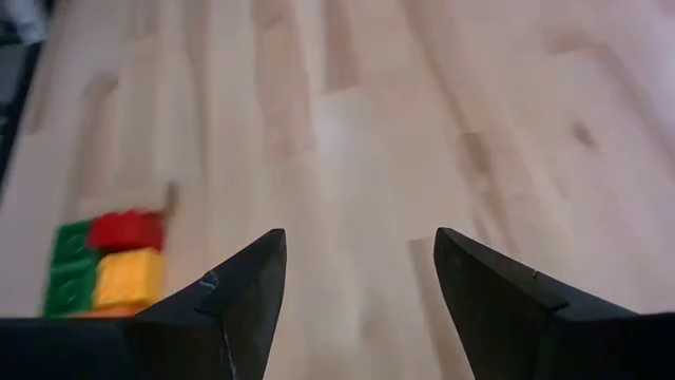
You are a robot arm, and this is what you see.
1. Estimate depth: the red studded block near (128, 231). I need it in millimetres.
Measured from the camera, the red studded block near (128, 231) is 221 millimetres away.
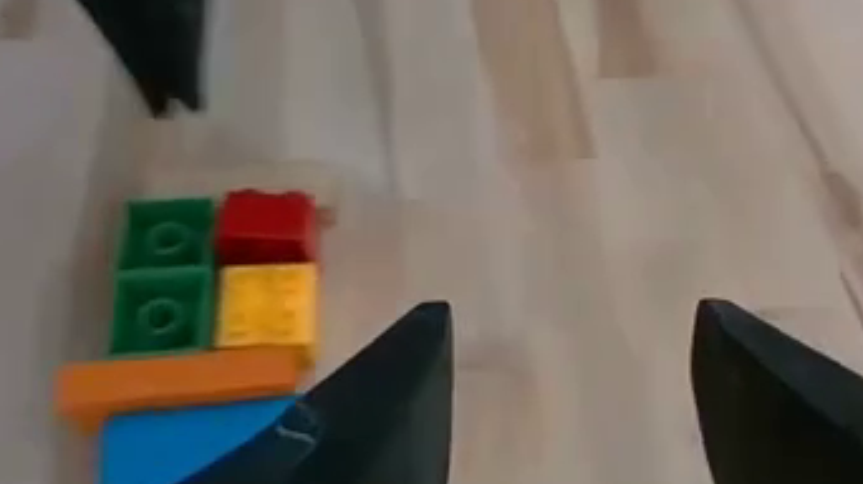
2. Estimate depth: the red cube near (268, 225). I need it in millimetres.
Measured from the camera, the red cube near (268, 225) is 290 millimetres away.
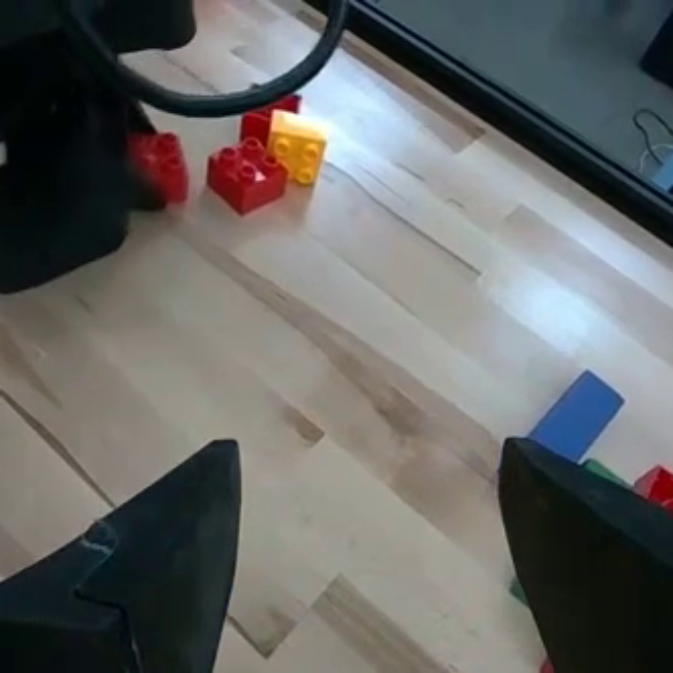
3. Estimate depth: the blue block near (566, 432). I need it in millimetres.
Measured from the camera, the blue block near (566, 432) is 308 millimetres away.
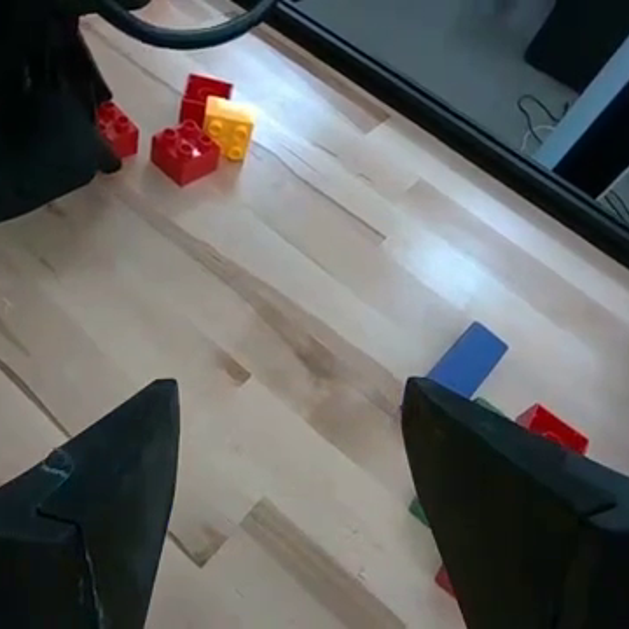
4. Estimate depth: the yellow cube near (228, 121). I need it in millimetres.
Measured from the camera, the yellow cube near (228, 121) is 363 millimetres away.
